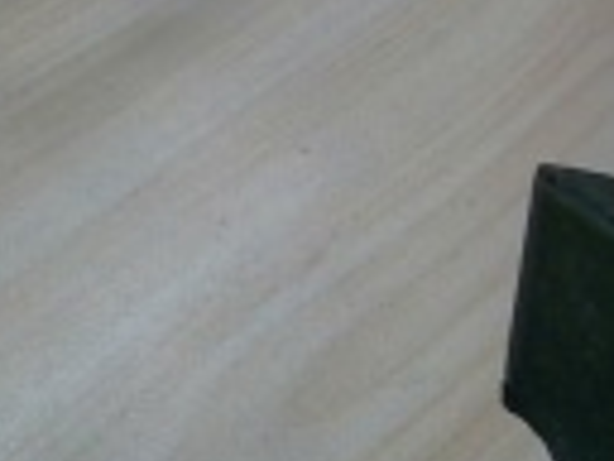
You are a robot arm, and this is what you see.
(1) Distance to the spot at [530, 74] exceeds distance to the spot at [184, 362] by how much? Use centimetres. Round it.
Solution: Around 5 cm.
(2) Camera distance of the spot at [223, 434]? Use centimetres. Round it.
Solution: Around 15 cm.
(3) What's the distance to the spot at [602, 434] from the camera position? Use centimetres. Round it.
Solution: Around 10 cm.
